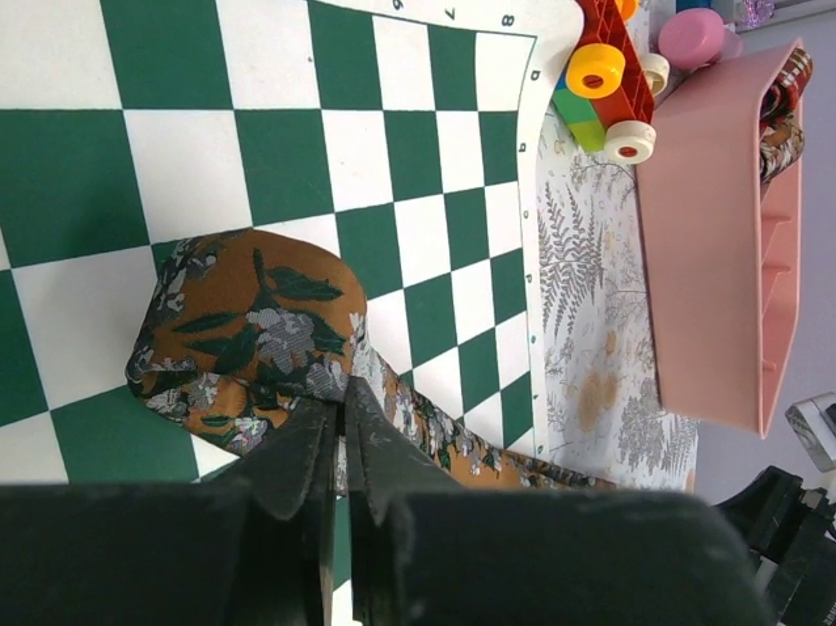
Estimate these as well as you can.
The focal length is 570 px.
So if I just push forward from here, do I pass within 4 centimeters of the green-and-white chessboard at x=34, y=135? nope
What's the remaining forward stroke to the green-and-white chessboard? approximately 4.1 centimeters
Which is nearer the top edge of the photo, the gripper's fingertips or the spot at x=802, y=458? the gripper's fingertips
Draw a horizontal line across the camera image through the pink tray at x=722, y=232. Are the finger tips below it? yep
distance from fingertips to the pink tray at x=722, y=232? approximately 40.9 centimeters
